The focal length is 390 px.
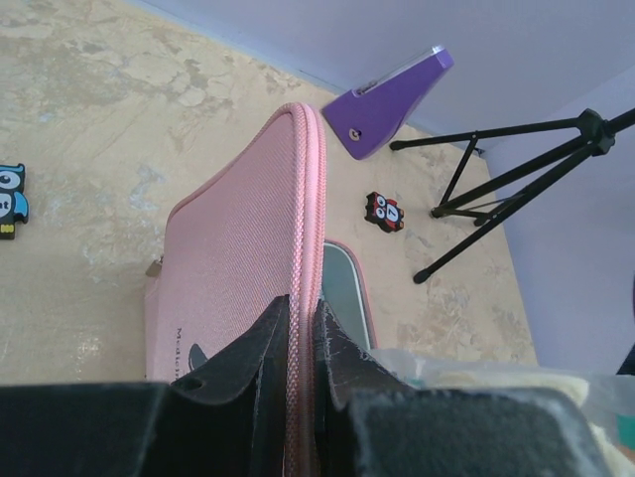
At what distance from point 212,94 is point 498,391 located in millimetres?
567

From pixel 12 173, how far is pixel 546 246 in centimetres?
89.4

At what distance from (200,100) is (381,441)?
0.553 meters

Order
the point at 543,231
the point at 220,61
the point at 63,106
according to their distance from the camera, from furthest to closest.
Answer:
the point at 543,231 → the point at 220,61 → the point at 63,106

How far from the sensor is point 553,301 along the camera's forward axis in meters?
0.787

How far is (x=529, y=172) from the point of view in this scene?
1.902 feet

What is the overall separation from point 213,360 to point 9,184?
0.369 meters

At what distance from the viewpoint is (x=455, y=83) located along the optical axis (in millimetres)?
747

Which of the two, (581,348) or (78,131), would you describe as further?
(581,348)

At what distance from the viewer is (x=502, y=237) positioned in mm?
862

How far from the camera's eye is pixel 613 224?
0.727 metres

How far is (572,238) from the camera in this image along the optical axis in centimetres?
77.9

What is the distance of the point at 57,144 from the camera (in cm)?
39.3

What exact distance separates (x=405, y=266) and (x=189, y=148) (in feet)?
1.232

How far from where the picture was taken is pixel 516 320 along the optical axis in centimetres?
78.1

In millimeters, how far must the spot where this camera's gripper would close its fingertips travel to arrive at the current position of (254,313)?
24

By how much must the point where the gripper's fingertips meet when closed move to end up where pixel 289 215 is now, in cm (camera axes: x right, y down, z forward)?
(-0.5, -3.4, -0.1)

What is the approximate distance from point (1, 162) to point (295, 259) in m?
0.379

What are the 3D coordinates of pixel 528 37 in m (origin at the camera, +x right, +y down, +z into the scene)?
(0.353, -0.353, 0.661)

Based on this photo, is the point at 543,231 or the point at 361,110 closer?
the point at 361,110

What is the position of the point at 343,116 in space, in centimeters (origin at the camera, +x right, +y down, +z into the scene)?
(3.2, -20.2, 62.7)

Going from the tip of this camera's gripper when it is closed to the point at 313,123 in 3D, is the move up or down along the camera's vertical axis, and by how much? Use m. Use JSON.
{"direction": "up", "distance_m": 0.073}

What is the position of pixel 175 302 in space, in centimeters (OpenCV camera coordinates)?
(-9.1, 3.7, 23.6)

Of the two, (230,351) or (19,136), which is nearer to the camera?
(230,351)

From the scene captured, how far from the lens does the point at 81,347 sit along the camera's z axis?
0.348m

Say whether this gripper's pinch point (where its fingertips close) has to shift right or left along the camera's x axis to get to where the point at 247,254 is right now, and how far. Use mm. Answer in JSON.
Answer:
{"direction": "left", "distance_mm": 26}

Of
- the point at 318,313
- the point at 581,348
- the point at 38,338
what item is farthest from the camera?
the point at 581,348
